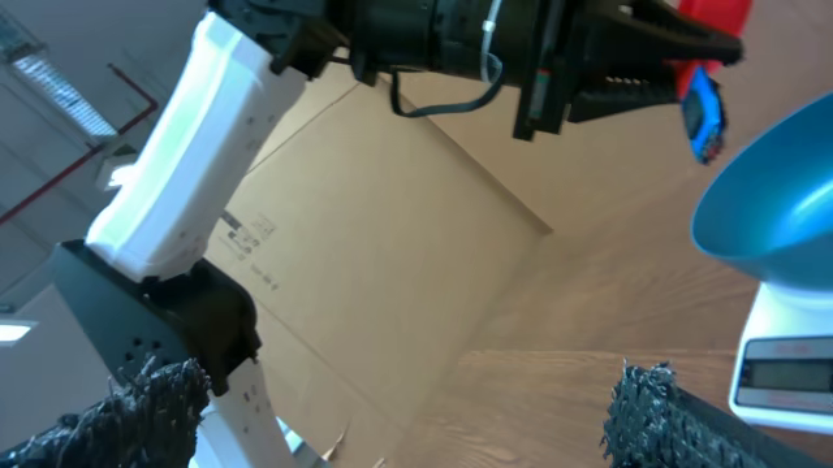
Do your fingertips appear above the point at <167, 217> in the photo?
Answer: no
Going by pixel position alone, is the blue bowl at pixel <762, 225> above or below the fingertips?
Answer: above
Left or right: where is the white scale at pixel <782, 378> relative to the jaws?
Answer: right
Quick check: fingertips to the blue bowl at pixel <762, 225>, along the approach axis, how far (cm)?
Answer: 26.1 centimeters
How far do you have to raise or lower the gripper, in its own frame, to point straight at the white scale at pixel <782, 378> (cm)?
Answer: down: 14.5 centimeters
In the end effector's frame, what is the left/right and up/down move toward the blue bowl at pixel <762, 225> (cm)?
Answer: right: 29.9 centimeters, down: 7.3 centimeters
